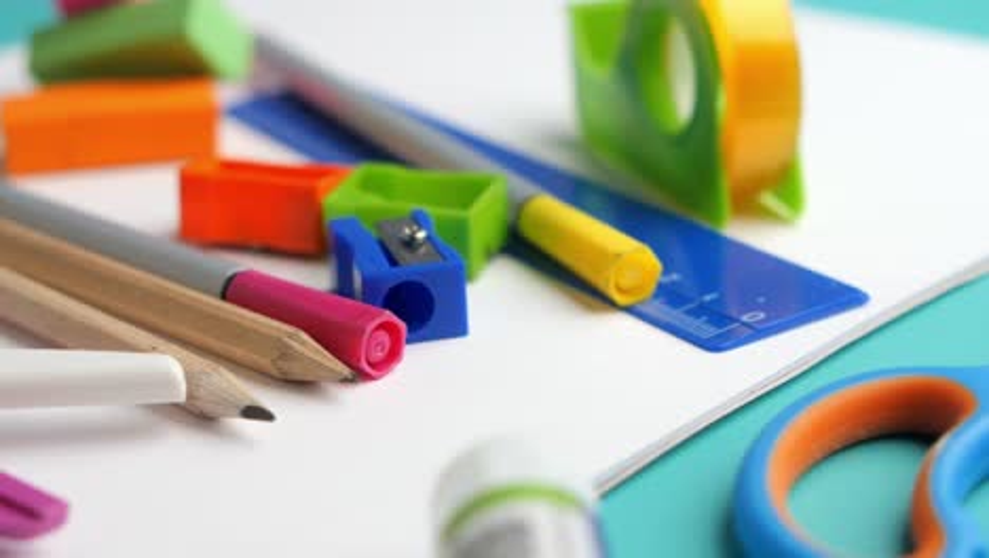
need width of the blue pencil sharpener at pixel (x=404, y=273)
About 1.4cm across.

How long would a straight line from the green pencil sharpener at pixel (x=438, y=197) to the blue plastic ruler at pixel (x=687, y=252) be?
It's about 4.3cm.

Depth estimate for the yellow marker at pixel (x=446, y=153), please.
Close to 39.3cm.

Next: overall length of the blue pencil sharpener at pixel (x=404, y=273).
Around 2.6cm, longest side.

